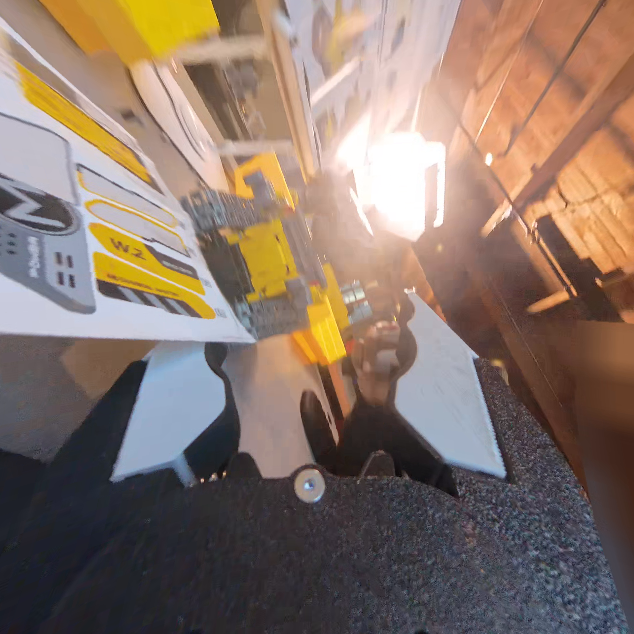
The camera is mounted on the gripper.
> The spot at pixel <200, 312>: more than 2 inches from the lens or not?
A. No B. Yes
B
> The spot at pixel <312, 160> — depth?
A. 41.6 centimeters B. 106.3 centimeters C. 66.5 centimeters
A
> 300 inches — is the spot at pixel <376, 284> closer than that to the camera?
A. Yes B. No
A
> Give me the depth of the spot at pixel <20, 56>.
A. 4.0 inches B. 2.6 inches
A
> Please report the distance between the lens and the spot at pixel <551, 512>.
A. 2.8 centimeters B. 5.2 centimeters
B
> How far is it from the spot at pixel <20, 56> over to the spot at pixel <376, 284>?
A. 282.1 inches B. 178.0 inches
B
